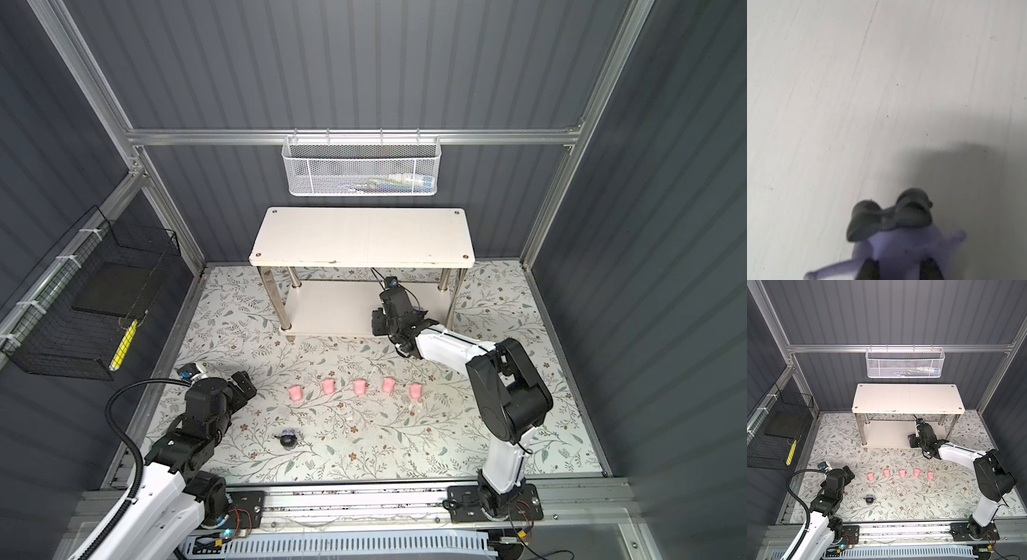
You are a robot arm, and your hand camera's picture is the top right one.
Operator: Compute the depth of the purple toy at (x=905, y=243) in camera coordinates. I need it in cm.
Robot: 10
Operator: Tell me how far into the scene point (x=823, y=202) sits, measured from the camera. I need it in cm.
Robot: 15
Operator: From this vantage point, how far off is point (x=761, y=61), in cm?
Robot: 19
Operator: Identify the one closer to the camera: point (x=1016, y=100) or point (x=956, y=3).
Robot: point (x=1016, y=100)
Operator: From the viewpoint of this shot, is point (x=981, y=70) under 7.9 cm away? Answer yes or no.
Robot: No
